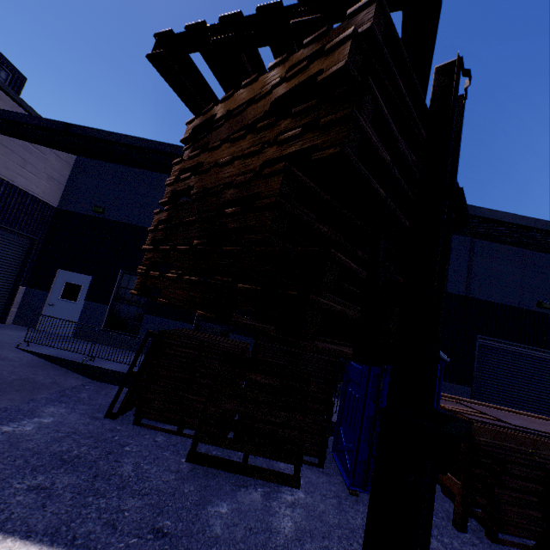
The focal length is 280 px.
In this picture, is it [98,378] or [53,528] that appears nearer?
[53,528]

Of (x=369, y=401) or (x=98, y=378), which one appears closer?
(x=369, y=401)

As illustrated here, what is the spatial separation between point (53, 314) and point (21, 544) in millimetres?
10603

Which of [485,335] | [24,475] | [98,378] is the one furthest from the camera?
[485,335]

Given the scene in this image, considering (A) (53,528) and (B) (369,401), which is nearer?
(A) (53,528)

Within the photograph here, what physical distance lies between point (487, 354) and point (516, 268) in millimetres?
3783

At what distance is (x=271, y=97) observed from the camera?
68.7 inches

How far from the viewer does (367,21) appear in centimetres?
135

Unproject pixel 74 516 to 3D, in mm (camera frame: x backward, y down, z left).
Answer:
(-3105, 2722, 2266)

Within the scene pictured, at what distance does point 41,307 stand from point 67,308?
3.18ft

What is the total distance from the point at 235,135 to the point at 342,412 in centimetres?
629

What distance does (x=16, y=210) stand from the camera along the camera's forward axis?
10.1 metres

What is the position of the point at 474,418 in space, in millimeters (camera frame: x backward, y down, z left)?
(-4715, 2468, -3426)

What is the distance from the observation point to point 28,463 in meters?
3.79

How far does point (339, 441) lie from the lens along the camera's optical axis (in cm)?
614

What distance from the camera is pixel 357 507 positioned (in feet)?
14.7

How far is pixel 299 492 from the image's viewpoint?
4520mm

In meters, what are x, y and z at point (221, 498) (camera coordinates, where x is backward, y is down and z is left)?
(-3.95, 3.21, 0.77)

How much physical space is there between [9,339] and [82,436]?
611 cm

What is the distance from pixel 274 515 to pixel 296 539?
0.45 metres

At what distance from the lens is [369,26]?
4.27ft

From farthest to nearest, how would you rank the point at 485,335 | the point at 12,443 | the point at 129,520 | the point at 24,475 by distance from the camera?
the point at 485,335
the point at 12,443
the point at 24,475
the point at 129,520

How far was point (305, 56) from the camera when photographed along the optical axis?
163 centimetres
